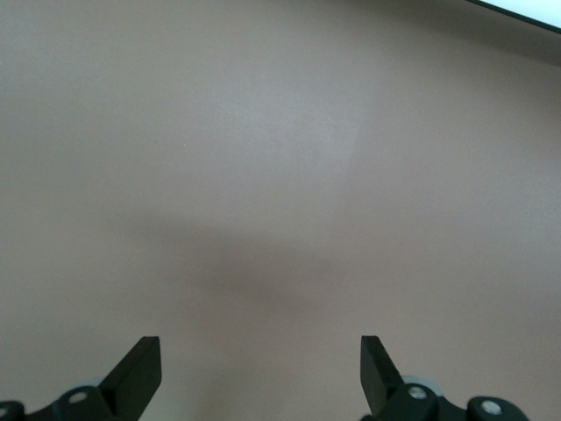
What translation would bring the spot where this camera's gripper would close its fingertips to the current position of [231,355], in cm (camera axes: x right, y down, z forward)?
(-8.2, 19.2, 44.4)

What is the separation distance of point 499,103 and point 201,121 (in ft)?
1.646

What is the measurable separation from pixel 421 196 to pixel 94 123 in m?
0.558

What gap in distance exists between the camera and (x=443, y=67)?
55.9 centimetres

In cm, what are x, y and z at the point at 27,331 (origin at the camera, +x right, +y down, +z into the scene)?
(-44.4, 20.3, 58.5)

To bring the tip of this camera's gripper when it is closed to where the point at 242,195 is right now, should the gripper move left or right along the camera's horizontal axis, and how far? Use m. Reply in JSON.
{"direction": "left", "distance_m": 0.058}

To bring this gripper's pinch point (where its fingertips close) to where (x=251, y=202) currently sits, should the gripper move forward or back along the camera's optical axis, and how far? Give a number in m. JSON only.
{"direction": "forward", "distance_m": 0.410}

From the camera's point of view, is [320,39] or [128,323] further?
[128,323]

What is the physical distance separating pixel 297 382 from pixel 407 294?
25.7cm

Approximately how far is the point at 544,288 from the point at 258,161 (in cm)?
56.9

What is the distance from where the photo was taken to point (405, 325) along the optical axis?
61.5 centimetres

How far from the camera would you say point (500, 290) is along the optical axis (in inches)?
24.19

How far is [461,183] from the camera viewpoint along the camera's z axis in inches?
23.05

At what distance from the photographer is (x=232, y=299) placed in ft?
1.951

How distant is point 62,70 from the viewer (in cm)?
53.5

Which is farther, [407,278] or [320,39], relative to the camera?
[407,278]

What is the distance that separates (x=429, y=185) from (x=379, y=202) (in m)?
0.093

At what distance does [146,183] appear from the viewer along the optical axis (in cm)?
56.3

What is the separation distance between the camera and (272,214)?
579 mm

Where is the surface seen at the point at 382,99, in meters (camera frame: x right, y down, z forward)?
(0.165, -0.190, 0.561)

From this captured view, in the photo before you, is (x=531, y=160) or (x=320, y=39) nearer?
(x=320, y=39)

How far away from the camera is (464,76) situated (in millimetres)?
562

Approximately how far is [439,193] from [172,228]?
463 millimetres

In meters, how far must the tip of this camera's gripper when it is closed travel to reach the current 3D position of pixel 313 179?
0.432

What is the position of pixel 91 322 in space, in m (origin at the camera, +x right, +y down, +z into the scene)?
(-0.335, 0.189, 0.588)
